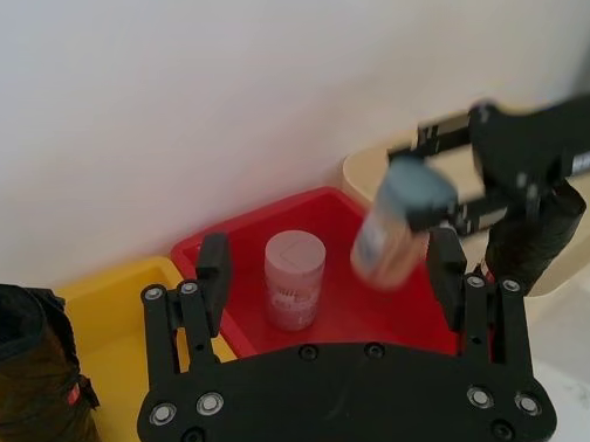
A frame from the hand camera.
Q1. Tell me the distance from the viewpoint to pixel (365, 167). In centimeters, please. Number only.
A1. 53.1

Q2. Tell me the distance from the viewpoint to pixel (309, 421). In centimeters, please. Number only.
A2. 9.8

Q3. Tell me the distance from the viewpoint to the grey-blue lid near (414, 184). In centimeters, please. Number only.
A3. 26.6

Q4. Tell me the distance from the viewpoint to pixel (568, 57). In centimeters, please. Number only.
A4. 74.7

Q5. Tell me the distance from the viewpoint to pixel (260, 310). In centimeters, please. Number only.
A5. 43.8

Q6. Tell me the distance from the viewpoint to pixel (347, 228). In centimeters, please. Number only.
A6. 47.1

